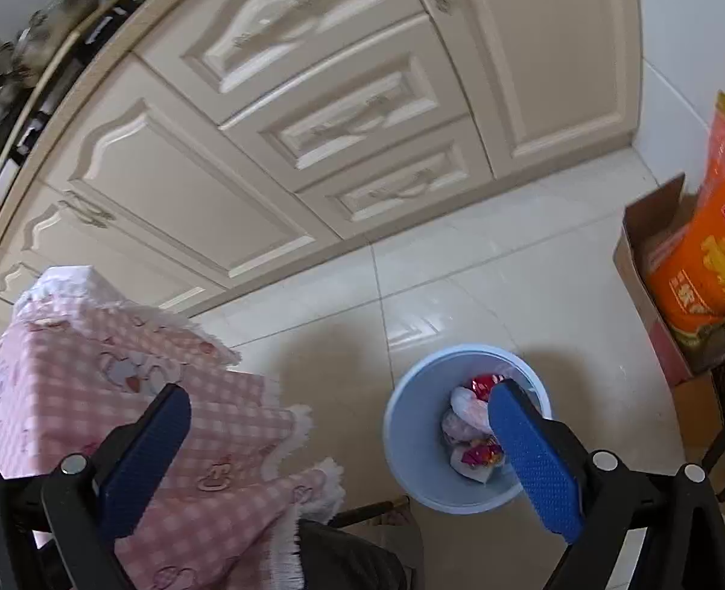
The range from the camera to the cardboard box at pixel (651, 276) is 0.54 meters.
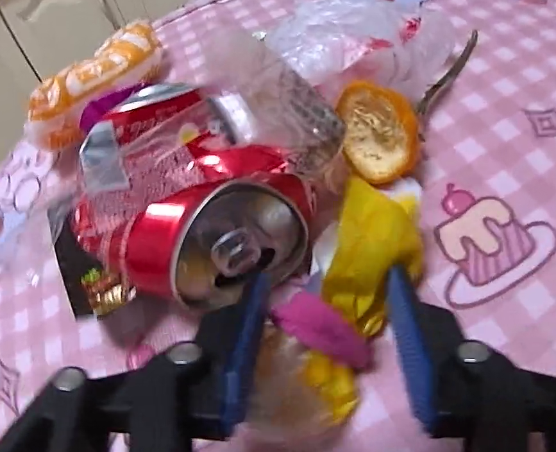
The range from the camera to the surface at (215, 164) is 0.12 meters.
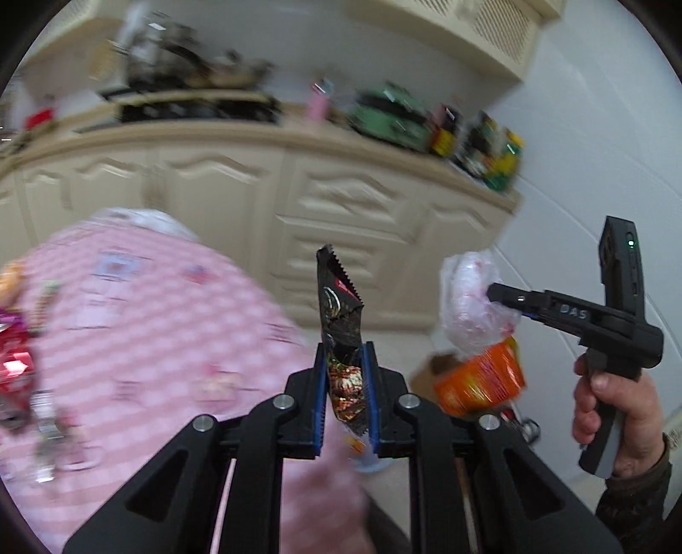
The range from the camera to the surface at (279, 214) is 0.74 meters.
